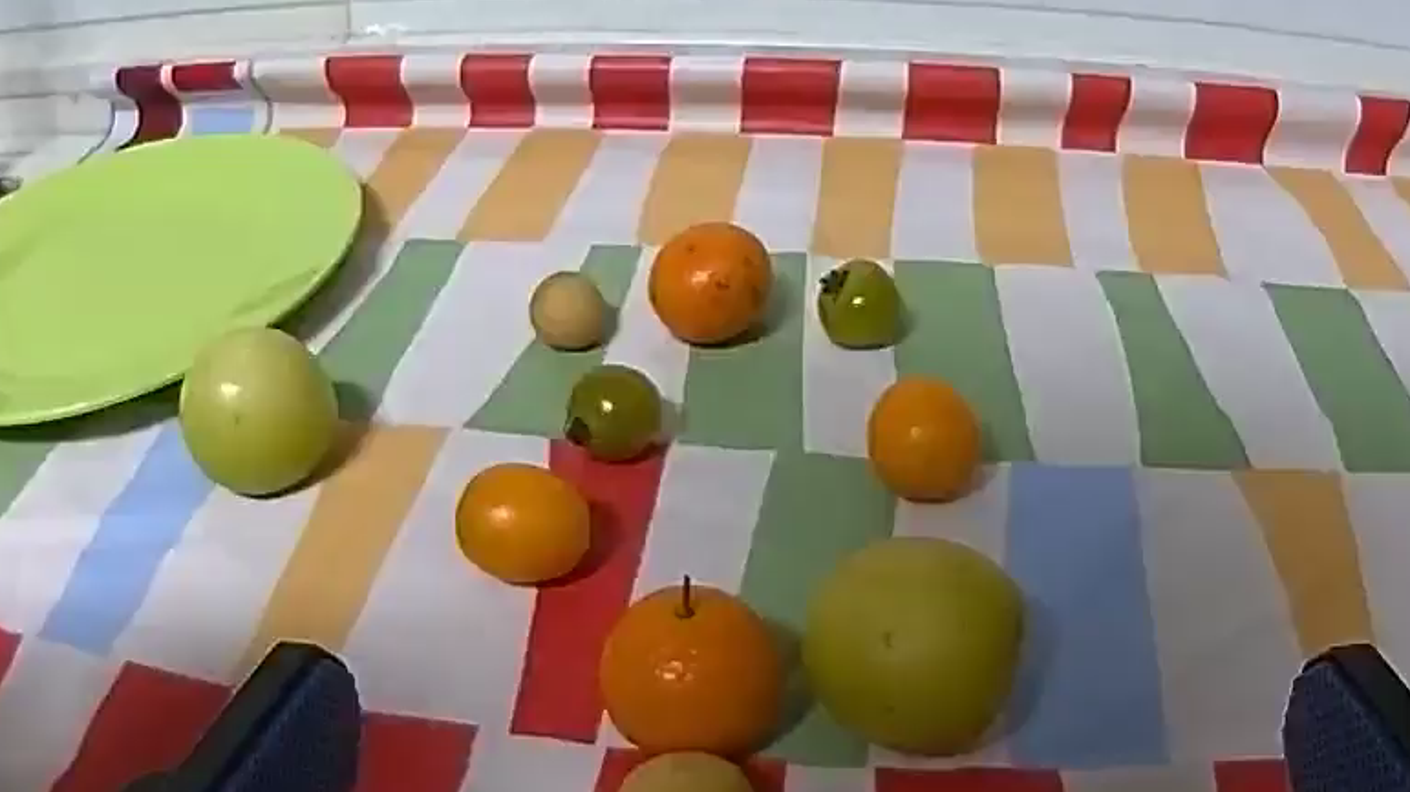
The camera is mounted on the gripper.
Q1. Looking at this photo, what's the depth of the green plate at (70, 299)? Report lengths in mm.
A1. About 390 millimetres

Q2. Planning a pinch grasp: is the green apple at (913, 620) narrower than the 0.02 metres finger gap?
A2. No

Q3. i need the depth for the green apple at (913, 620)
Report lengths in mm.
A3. About 226 millimetres

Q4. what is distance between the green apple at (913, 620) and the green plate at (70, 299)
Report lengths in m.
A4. About 0.374 metres

